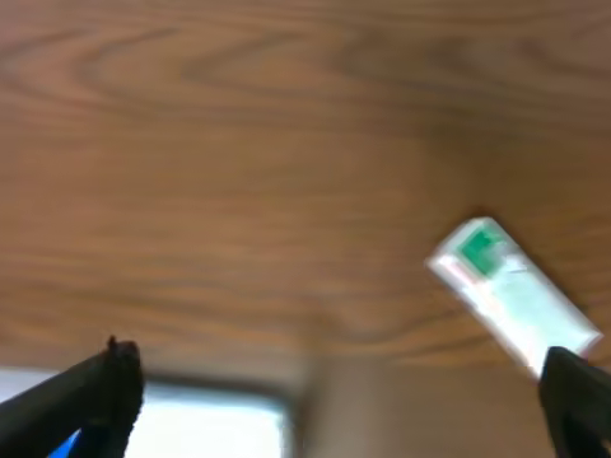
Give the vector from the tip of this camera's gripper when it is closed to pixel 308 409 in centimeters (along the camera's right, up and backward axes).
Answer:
(-0.5, -10.7, -23.0)

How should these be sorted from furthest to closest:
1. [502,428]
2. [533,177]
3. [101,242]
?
1. [101,242]
2. [533,177]
3. [502,428]

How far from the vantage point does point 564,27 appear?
1.126 feet

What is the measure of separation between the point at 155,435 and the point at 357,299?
0.629 ft

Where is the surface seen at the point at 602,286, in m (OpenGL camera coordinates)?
(0.237, -0.046, -0.308)

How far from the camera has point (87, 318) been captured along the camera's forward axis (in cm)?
36.0

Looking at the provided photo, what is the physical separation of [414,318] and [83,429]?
27.6 centimetres

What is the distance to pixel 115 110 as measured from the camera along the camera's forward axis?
1.265ft

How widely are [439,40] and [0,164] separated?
40.9 cm

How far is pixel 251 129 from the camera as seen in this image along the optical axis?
0.366 metres

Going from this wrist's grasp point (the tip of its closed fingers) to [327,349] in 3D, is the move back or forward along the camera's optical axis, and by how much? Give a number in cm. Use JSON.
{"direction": "forward", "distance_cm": 23.5}

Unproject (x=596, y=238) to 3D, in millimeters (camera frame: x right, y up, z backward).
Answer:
(236, -8, -314)

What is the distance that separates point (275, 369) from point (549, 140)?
29.6cm

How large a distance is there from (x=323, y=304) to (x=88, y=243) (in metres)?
0.210

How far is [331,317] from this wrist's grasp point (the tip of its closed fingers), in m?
0.242

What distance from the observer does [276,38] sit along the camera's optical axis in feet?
1.234

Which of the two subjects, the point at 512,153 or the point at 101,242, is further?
the point at 101,242

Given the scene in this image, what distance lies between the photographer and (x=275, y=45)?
1.231 ft

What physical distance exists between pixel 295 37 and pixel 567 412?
1.203 ft

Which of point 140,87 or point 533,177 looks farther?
point 140,87

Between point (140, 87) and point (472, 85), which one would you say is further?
point (140, 87)

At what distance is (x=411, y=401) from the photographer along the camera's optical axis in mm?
315

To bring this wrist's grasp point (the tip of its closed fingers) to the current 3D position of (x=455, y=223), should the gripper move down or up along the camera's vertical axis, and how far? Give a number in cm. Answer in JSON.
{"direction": "up", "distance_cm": 3.9}

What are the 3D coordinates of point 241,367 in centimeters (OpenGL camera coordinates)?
(-5.1, -11.1, -33.6)

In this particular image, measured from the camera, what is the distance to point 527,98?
0.338m

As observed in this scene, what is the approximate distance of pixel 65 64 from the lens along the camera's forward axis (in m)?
0.399

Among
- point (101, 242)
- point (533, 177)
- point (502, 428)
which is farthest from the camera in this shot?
point (101, 242)
